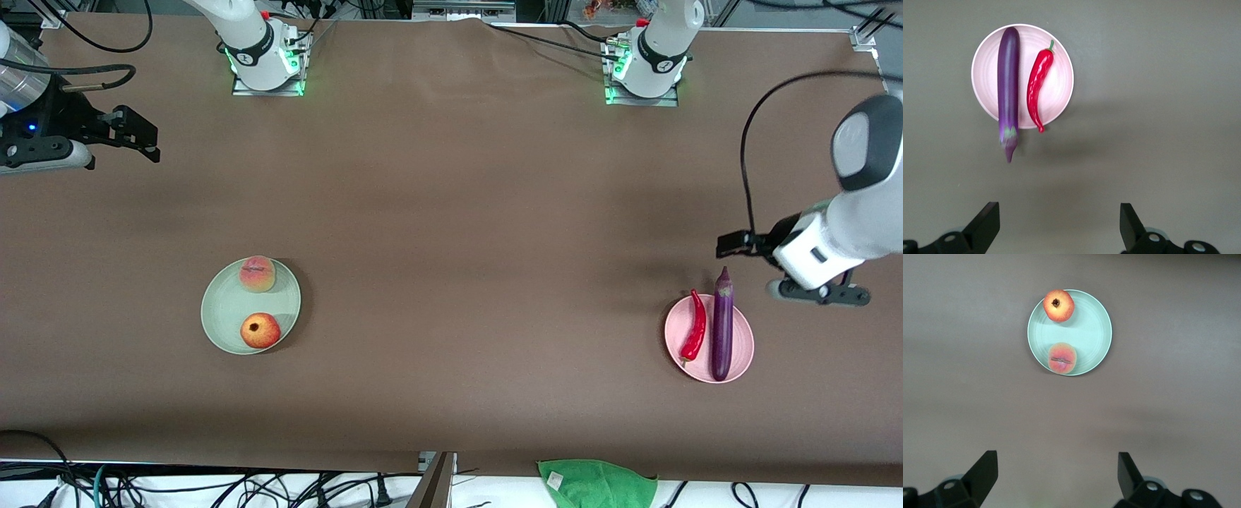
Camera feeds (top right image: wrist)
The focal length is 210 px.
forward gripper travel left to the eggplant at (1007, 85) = 23 cm
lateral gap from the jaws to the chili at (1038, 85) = Left by 6 cm
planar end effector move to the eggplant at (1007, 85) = Left by 11 cm, up by 12 cm
